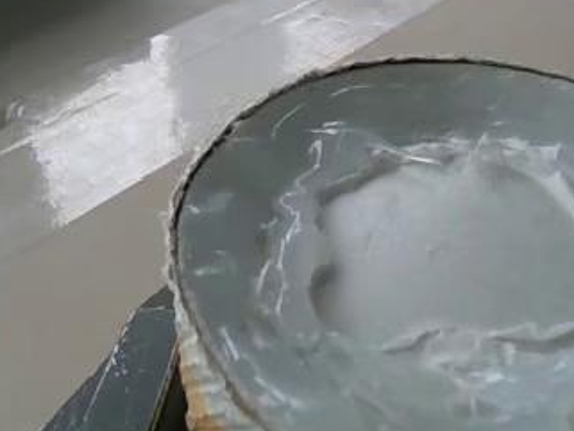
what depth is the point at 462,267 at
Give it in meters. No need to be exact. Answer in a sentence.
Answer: The estimated depth of the point at 462,267 from the camera is 0.06m.
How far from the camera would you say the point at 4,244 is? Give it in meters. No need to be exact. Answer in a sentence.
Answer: From the viewpoint of this photo, the point at 4,244 is 0.19m away.
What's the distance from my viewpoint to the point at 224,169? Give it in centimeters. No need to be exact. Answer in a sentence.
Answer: The z-distance from the camera to the point at 224,169 is 7cm.
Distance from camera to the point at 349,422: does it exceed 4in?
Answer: no
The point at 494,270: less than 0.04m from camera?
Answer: no
